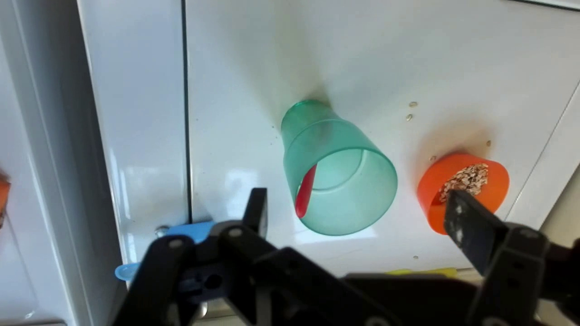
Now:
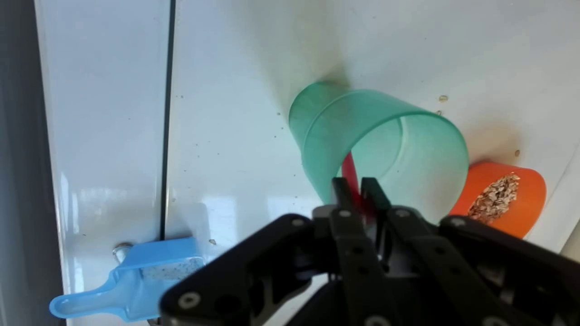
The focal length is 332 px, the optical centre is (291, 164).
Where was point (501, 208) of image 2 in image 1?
[473, 191]
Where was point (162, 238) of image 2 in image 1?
[190, 222]
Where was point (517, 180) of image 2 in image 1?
[486, 167]
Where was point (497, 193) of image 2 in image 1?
[470, 178]
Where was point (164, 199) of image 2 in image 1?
[189, 193]
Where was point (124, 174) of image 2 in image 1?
[159, 177]
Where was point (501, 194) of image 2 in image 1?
[473, 179]
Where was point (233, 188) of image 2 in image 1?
[241, 183]
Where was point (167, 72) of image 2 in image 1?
[185, 103]
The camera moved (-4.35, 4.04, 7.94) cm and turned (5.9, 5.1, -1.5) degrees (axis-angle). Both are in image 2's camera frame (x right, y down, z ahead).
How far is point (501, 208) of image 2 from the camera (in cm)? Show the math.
In image 1: (473, 191)
Lens distortion: small
Without the rotation = (473, 191) rotated by (-5.9, -5.1, 1.5) degrees = (437, 228)
Parallax in x = 437 - 501 = -64 px
Pixels from centre = 437 - 291 = 146 px
Depth = (focal length * move right - pixels from centre * move ahead) / parallax = (332 * (-4.35) - 146 * 7.94) / (-64) = (-1444.2 - 1159.24) / (-64) = -2603.44 / (-64) = 40.7 cm
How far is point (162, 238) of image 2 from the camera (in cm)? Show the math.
In image 1: (190, 222)
Lens distortion: small
Without the rotation = (190, 222) rotated by (-5.9, -5.1, 1.5) degrees = (152, 257)
Parallax in y = 257 - 238 = 19 px
Pixels from centre = 257 - 164 = 93 px
Depth = (focal length * move down - pixels from centre * move ahead) / parallax = (332 * 4.04 - 93 * 7.94) / 19 = (1341.28 - 738.42) / 19 = 602.86 / 19 = 31.7 cm
